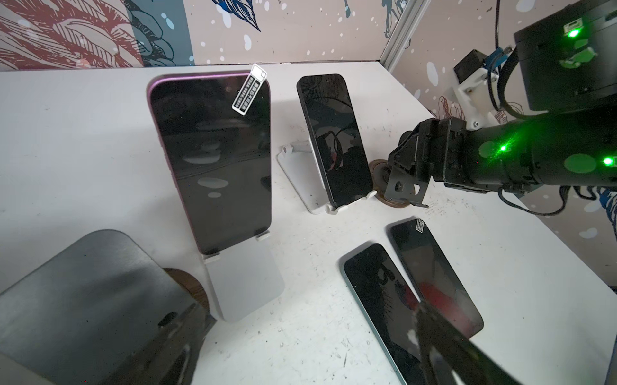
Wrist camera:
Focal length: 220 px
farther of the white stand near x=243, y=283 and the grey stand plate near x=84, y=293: The white stand.
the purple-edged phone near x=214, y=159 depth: 152 millimeters.
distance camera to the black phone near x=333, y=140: 260 millimeters.
